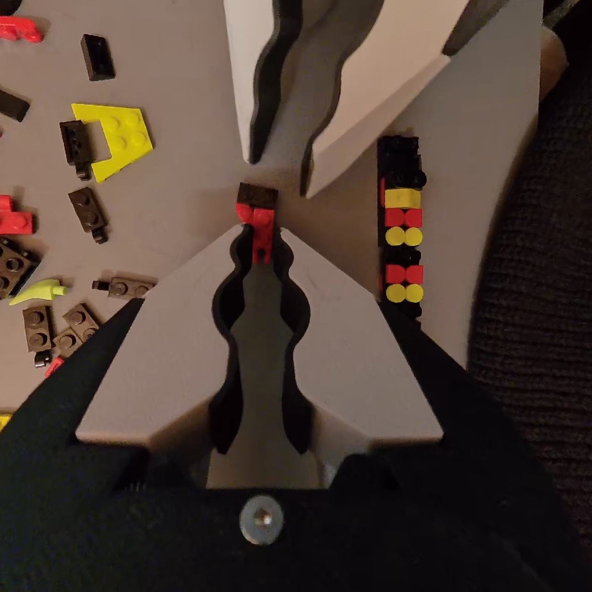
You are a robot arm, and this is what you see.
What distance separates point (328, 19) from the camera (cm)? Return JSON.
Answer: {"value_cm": 15.8}
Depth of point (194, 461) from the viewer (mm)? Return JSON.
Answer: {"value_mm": 73}
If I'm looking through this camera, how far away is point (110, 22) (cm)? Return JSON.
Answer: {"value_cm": 13.5}
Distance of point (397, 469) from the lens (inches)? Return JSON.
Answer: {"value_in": 2.5}
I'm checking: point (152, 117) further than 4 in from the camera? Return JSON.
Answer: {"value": true}
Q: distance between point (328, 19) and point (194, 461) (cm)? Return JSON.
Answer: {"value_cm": 18.0}
